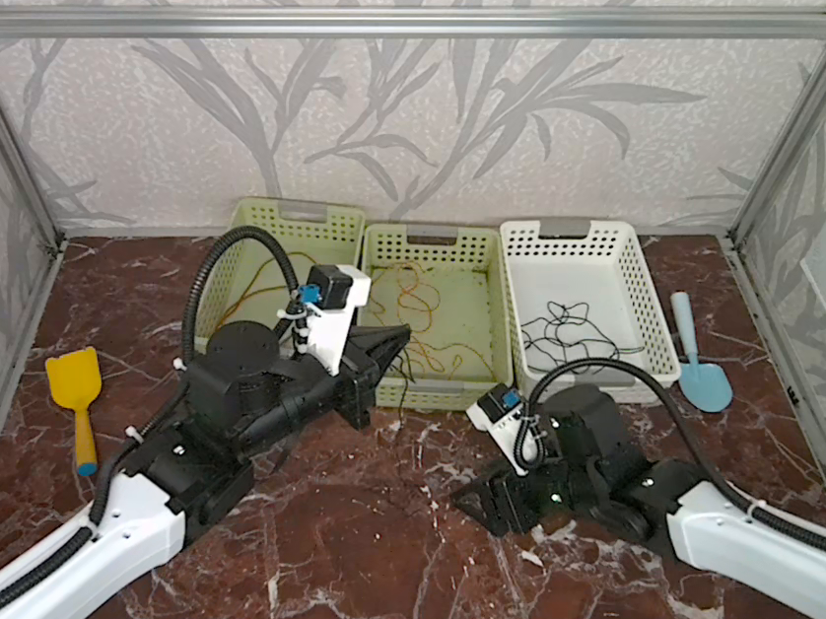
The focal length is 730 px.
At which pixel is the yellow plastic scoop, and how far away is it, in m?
(76, 377), 1.042 m
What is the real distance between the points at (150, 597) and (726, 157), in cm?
107.1
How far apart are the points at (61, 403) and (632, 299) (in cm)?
85.6
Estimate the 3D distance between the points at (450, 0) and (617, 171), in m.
0.428
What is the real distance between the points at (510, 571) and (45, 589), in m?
0.579
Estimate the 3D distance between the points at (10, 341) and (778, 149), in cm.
124.7
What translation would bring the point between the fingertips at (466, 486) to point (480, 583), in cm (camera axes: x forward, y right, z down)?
1.8, 1.9, 12.0
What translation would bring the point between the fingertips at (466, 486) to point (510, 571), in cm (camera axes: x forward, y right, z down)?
2.7, 5.6, 11.0
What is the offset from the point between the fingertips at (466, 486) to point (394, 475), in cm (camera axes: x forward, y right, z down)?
10.5, -8.0, 1.3
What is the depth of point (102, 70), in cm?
103.8
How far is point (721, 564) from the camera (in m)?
0.580
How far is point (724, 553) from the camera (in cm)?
57.2
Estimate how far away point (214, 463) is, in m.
0.575
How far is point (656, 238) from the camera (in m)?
1.232
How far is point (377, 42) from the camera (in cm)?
101.8
